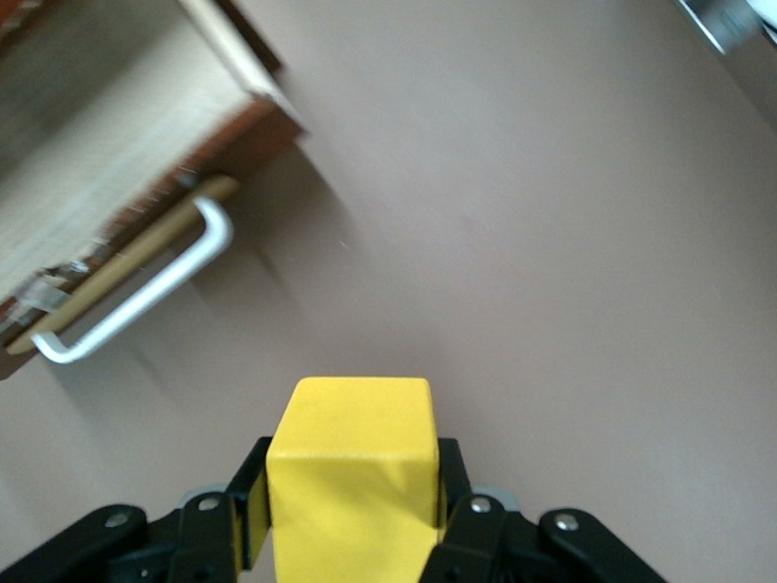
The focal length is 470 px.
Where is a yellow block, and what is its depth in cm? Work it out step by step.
Pixel: (352, 456)
Edge pixels: (268, 480), (437, 480)
Span in pixels = 437 - 268 = 169 px
Actual span ~ 4.8 cm
Depth = focal length * actual span / span in pixels = 470 * 4.8 / 169 = 13.3 cm
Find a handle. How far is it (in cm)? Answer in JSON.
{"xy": [216, 236], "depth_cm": 31.1}
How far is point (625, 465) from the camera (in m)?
0.43
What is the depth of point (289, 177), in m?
0.46
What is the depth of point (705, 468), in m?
0.42
